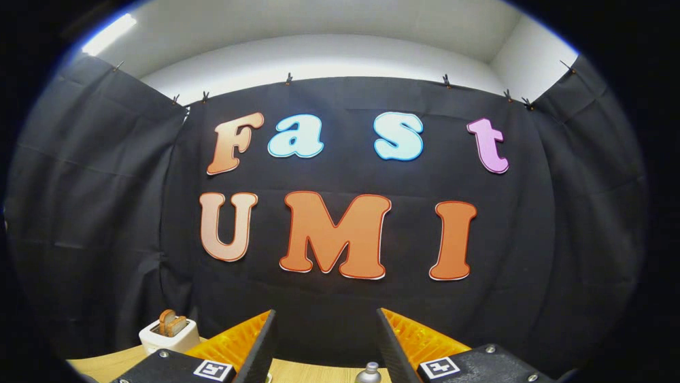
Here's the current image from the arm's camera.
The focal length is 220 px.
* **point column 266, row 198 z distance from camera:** 817 millimetres.
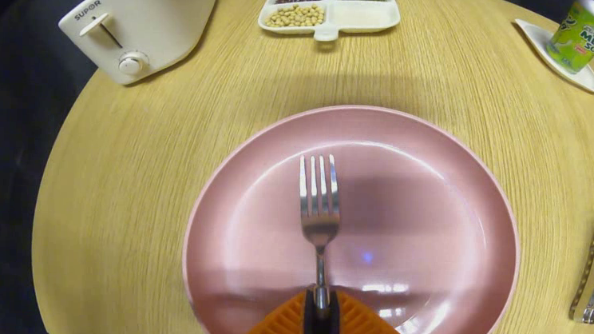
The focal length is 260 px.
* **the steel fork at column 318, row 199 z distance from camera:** 164 millimetres.
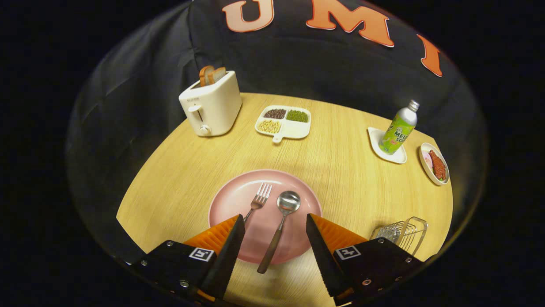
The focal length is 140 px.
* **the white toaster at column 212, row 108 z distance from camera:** 332 millimetres.
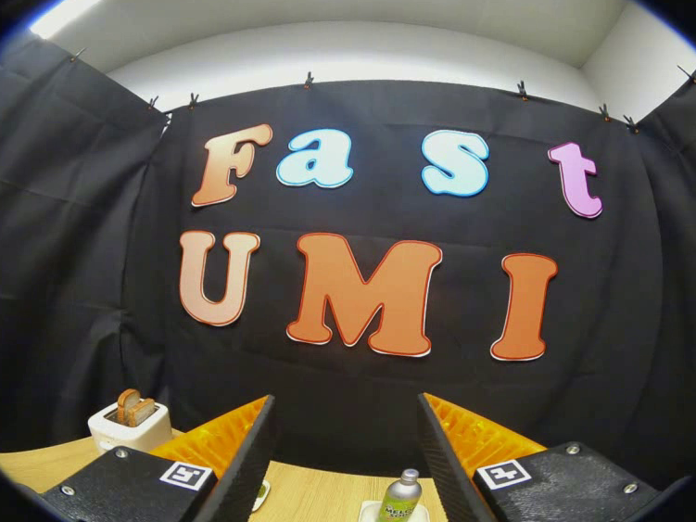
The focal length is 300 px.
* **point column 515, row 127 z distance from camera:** 750 millimetres.
